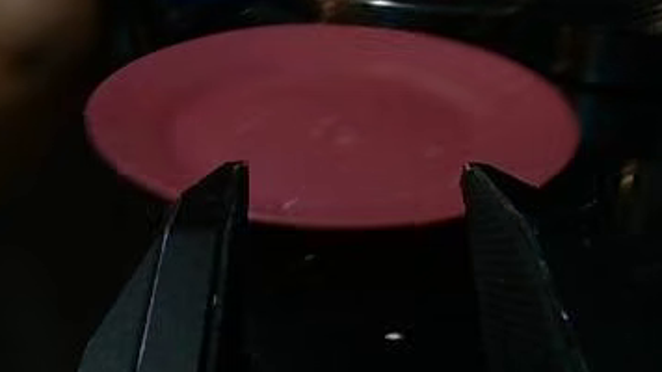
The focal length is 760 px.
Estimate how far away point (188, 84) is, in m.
0.379
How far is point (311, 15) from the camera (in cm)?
54.1
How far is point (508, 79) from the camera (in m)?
0.374
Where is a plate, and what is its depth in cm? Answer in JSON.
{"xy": [356, 123], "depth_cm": 35.3}
